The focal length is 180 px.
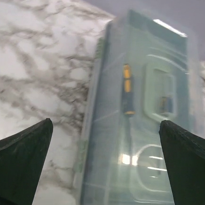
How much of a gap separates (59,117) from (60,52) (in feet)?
0.588

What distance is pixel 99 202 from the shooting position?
0.261 m

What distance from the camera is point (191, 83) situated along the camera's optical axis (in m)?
0.360

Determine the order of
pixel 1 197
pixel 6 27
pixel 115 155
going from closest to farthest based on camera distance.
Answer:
pixel 1 197, pixel 115 155, pixel 6 27

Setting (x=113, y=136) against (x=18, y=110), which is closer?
(x=113, y=136)

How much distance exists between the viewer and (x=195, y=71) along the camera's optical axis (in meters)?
0.373

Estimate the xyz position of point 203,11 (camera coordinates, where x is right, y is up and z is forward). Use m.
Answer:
(0.319, 0.287, 0.553)

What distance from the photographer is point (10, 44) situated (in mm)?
459

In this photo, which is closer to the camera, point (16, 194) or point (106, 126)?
point (16, 194)

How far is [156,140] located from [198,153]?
215 millimetres

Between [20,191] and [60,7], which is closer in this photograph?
[20,191]

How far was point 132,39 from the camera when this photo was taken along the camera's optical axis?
0.347 meters

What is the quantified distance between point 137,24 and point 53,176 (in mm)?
366

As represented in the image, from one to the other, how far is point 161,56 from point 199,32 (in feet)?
1.304

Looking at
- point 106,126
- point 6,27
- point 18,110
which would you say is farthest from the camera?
point 6,27

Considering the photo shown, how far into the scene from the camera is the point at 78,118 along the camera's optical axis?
47.1cm

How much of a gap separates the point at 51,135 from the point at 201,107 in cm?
31.2

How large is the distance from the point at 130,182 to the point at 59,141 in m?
0.226

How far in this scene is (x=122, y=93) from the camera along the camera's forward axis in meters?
0.305

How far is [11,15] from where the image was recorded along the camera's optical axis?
48.3 centimetres

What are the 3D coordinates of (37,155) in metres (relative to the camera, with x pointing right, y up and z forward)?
(-0.043, -0.035, 0.123)

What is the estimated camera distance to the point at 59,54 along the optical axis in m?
0.504

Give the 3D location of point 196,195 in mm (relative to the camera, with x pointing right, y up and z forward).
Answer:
(44, -43, 83)
